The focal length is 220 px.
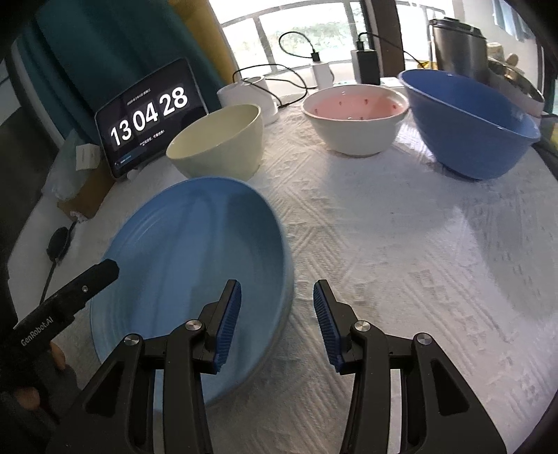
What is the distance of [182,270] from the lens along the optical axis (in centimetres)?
16.5

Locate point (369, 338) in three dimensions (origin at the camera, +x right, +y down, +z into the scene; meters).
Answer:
(0.035, 0.042, 0.068)

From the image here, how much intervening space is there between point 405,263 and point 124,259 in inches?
9.50

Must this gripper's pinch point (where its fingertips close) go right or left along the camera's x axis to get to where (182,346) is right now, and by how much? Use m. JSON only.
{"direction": "left", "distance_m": 0.035}

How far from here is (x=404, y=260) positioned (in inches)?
5.29

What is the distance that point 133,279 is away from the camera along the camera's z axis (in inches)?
6.49

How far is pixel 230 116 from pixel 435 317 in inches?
11.89

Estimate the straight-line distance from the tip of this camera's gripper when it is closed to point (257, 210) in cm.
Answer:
5.6

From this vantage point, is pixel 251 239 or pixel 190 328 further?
pixel 251 239

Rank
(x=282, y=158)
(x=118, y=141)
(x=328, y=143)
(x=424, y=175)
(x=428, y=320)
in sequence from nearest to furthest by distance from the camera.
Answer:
(x=428, y=320) → (x=424, y=175) → (x=328, y=143) → (x=282, y=158) → (x=118, y=141)

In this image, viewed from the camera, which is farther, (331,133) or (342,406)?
(331,133)

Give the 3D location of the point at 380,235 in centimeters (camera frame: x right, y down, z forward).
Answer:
(8.1, 0.6, 15.3)

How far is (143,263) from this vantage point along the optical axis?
0.568 ft

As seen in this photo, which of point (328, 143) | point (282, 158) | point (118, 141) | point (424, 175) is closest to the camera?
point (424, 175)

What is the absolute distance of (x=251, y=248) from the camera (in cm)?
15.2

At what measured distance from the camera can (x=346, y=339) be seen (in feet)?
0.232

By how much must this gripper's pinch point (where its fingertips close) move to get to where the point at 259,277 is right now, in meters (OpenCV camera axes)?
(-0.012, -0.005, 0.009)

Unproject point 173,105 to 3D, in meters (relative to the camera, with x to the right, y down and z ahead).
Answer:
(-0.198, -0.236, 0.329)

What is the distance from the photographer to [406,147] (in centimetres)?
20.4

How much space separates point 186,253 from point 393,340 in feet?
0.540

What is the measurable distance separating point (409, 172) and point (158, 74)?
0.463 metres

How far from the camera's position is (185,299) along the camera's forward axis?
0.489 ft

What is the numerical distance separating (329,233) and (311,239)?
0.015 metres

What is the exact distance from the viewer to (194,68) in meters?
0.312

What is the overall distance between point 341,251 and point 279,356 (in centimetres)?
8.7

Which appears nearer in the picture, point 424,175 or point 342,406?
point 342,406

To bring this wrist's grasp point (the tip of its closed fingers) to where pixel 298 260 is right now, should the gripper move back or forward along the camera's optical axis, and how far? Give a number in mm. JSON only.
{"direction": "forward", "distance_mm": 33}
